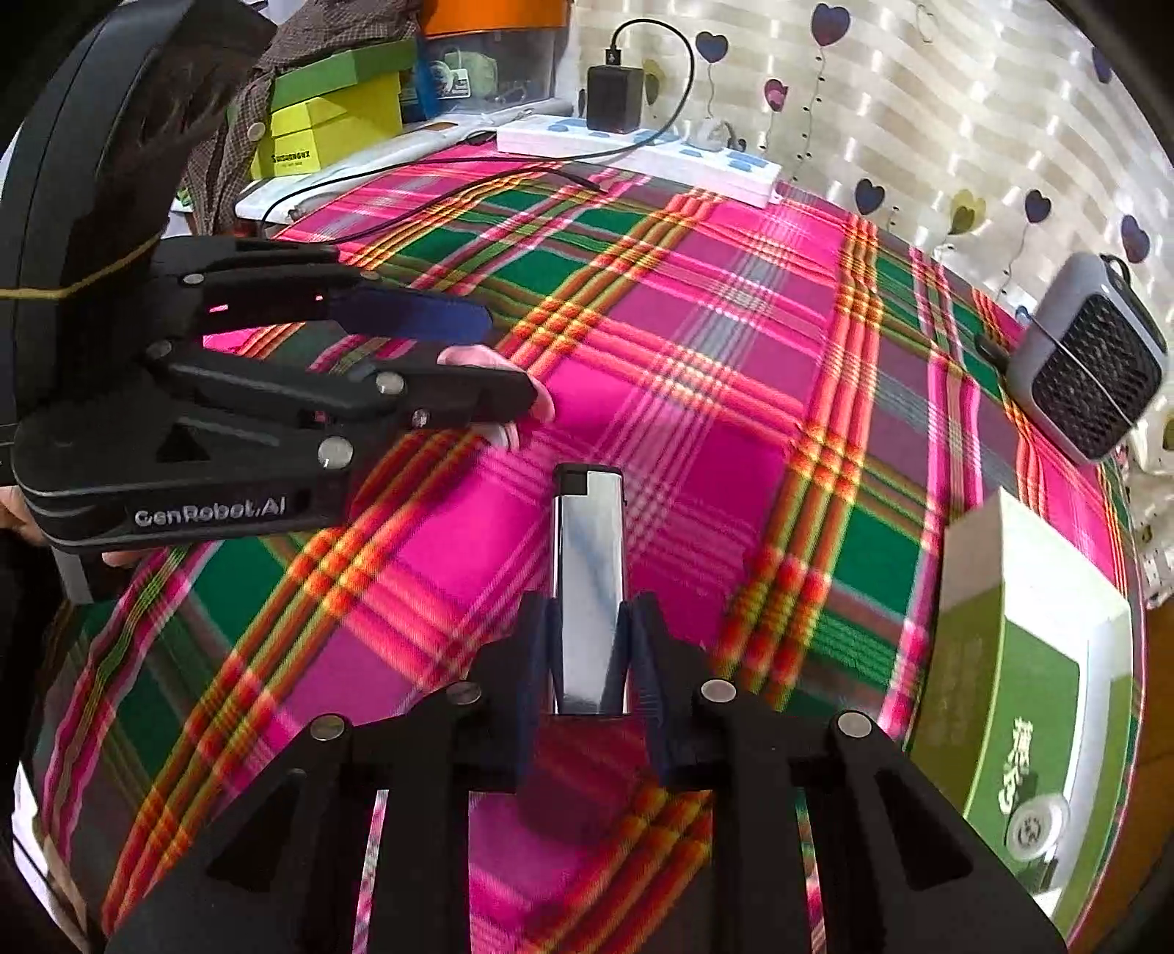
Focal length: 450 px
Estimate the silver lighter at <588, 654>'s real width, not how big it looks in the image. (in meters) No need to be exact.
Approximately 0.02 m.
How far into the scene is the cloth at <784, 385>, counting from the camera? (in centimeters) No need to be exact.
I'd estimate 18 cm.
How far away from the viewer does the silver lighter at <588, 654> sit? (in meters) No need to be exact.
Roughly 0.11 m from the viewpoint.
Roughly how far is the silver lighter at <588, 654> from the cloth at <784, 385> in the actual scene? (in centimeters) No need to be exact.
It's about 14 cm.
